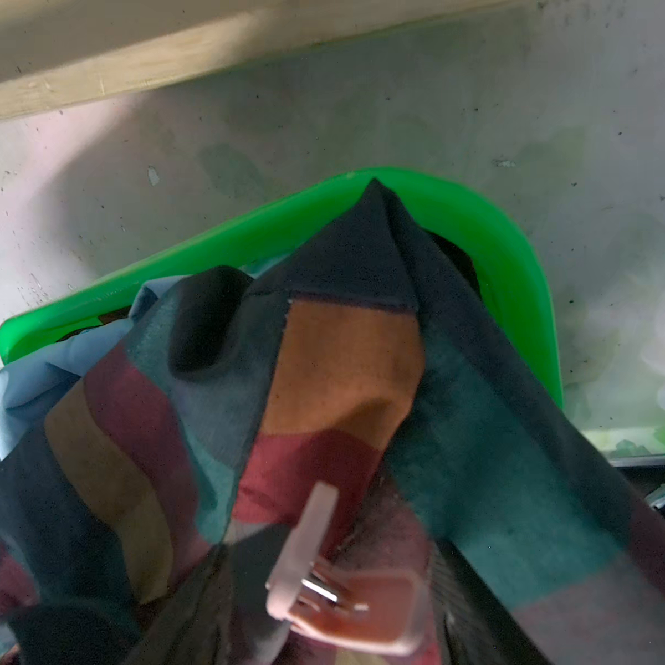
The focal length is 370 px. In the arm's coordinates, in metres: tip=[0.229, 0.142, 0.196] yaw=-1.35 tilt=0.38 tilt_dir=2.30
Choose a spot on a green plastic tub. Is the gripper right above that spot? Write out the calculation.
Green plastic tub: at (448, 209)
Spot straight below the gripper: (422, 251)
Offset right in the image ≈ 0.011 m
Offset up in the image ≈ 0.055 m
Image right, in the arm's axes = (cos(yaw), sin(yaw)) = (cos(-1.35), sin(-1.35)) = (0.219, -0.976)
Image up, in the arm's axes = (-sin(yaw), cos(yaw)) = (0.976, 0.219)
Move = offset right * image right + offset up * image up = 0.011 * (0.219, -0.976) + 0.055 * (0.976, 0.219) = (0.056, 0.001) m
New position = tip + move = (0.229, 0.142) + (0.056, 0.001) = (0.285, 0.143) m
Length of the move = sqrt(0.056^2 + 0.001^2) = 0.056 m
Lined up (within 0.02 m)? 0.056 >= 0.02, so no
